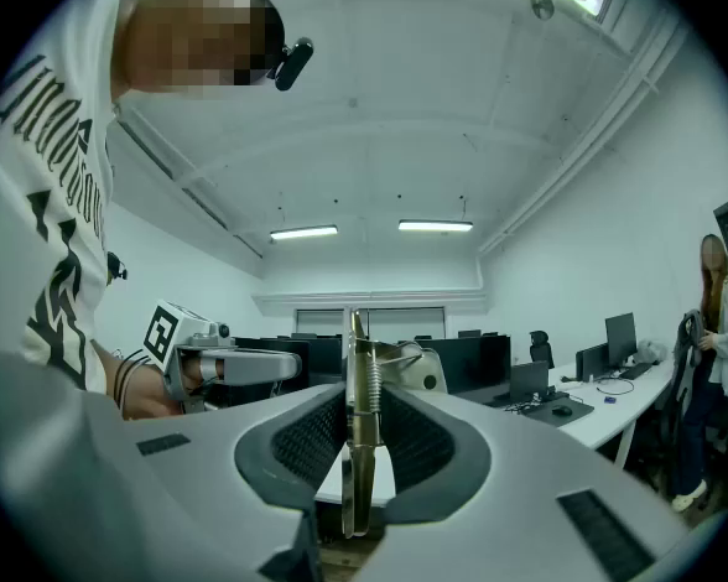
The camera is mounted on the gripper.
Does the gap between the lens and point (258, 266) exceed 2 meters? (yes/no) yes
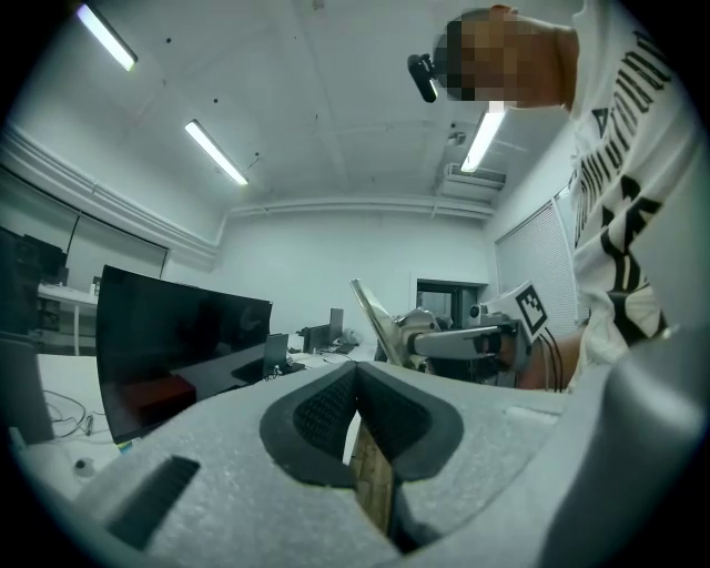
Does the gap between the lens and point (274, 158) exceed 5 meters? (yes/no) no
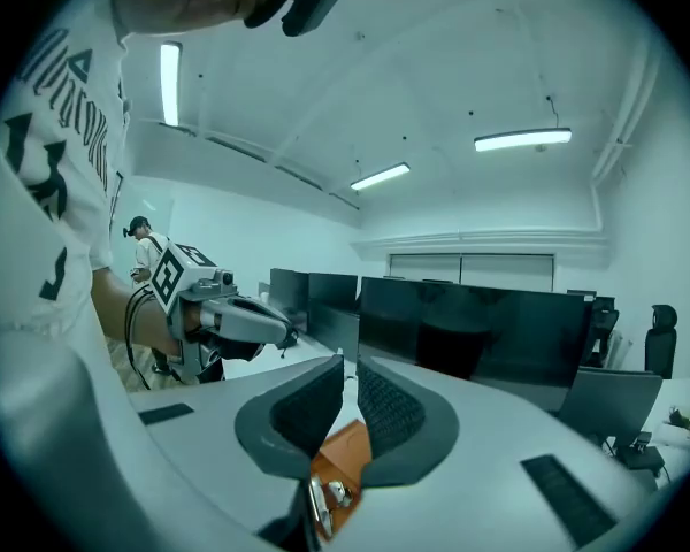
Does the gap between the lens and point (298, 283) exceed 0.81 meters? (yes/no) yes
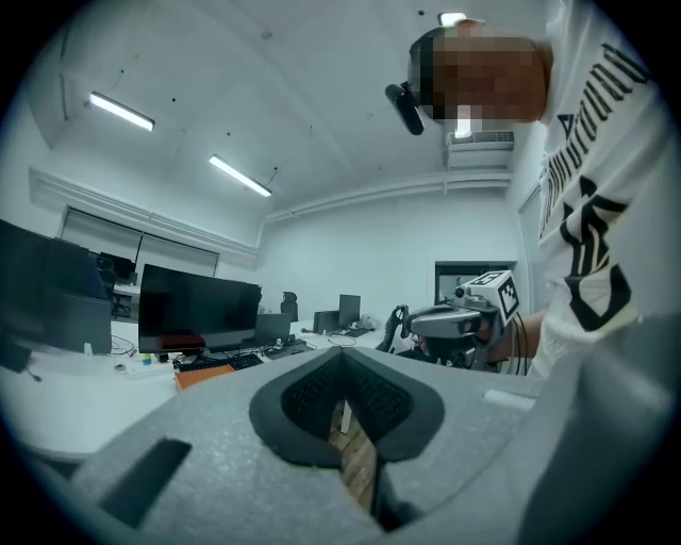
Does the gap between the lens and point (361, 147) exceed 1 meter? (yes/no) yes
